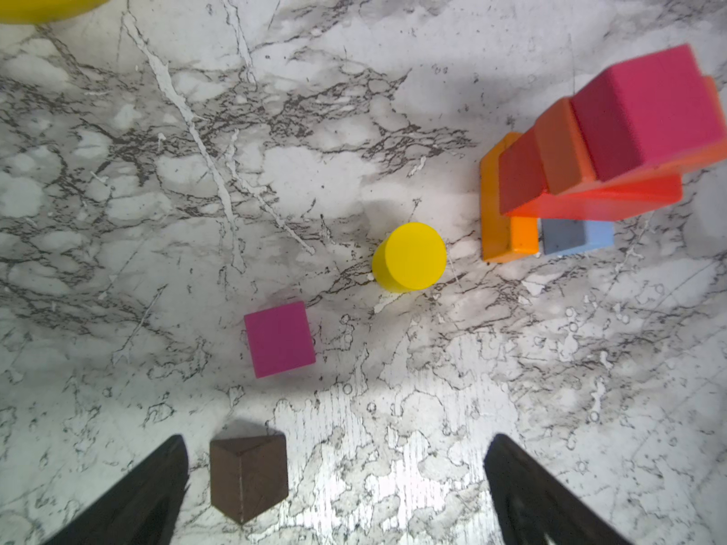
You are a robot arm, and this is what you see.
For the slowest grab of the orange leg at (495, 226), should the gripper parked at the right or left edge of the picture be used?
Left.
Would the NumPy slice img[:, :img.shape[1] // 2] include the red brick at (603, 205)?
No.
To correct an aim that landed on the yellow cylinder at (410, 257) when the orange brick at (561, 150) was the target, which way in the image should it move, left or right?
Right.
If a robot correctly reported which side of the yellow cylinder at (410, 257) the light-blue leg at (577, 235) is on, what did it report, right or left?
Right.
If the image is revealed gradually from the bottom up, which of the light-blue leg at (577, 235) or the orange brick at (561, 150) appears first?
The light-blue leg.
Moving sideways, through which edge could the orange brick at (561, 150) leave the frame only after the longer trip: left or right?
Left.
